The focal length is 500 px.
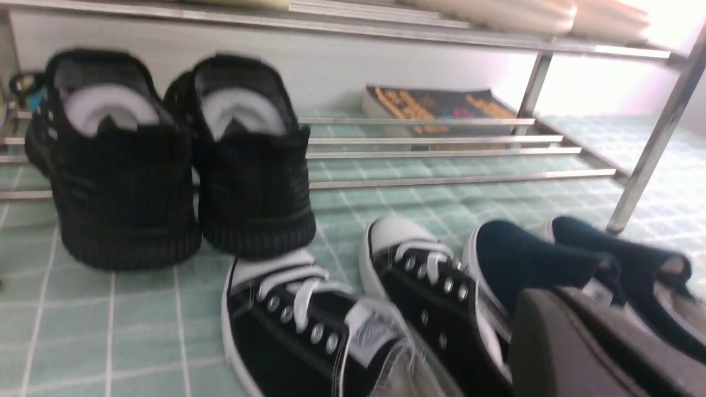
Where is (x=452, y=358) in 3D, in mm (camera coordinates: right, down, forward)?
(65, 105, 339)

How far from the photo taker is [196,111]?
37.2cm

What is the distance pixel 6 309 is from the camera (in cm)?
36.9

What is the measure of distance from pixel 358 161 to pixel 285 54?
0.243 m

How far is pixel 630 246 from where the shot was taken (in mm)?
438

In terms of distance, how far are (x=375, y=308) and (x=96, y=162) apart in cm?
19.5

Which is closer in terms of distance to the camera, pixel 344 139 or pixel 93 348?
pixel 93 348

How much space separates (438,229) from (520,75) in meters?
0.529

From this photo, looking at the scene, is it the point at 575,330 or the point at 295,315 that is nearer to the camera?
the point at 575,330

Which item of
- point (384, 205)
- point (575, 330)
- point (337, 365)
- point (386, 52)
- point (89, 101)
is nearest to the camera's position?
point (575, 330)

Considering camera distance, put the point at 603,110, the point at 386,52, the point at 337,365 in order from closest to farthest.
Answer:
the point at 337,365, the point at 386,52, the point at 603,110

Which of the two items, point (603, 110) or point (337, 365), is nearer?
point (337, 365)

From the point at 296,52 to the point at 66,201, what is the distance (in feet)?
1.732

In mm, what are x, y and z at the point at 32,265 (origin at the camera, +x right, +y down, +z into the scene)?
(-267, 50, 413)

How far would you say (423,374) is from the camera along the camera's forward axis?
27.5 centimetres

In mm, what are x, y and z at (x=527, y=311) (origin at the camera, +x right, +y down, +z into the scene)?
(37, 23, 107)

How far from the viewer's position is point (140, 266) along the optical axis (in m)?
0.328

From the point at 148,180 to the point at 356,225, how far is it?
263 millimetres

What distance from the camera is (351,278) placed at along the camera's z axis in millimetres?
463

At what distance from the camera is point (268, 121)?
15.51 inches

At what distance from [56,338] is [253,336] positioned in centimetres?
14.5

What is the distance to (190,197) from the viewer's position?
1.150ft

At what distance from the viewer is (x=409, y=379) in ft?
0.888
